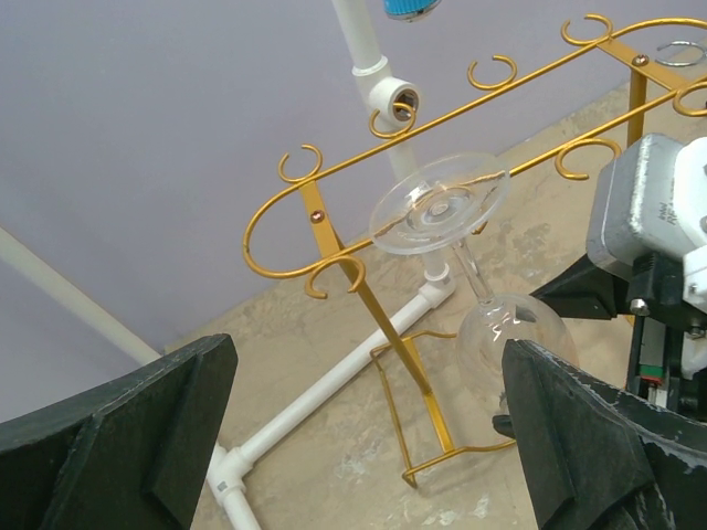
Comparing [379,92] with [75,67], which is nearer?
[379,92]

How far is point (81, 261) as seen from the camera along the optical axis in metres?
0.67

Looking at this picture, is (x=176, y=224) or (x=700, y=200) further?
(x=176, y=224)

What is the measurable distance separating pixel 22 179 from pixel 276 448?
1.435 feet

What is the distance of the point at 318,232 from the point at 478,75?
51.3cm

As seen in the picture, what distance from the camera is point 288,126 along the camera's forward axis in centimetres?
64.7

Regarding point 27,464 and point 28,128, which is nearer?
point 27,464

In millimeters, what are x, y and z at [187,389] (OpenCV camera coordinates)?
(-40, 30, 117)

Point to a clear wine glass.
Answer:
[441,208]

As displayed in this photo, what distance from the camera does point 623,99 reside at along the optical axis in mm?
757

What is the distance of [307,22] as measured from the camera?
1.897ft

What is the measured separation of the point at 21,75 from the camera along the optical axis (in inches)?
20.63

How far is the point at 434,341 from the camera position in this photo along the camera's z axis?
601 millimetres

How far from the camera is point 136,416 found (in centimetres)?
9.4

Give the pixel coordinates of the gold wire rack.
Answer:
[613,45]

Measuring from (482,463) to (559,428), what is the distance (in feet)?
1.43

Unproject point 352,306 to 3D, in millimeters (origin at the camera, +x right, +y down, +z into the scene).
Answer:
(1, 60, 693)

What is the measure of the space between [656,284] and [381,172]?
0.63 metres

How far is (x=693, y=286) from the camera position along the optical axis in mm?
119
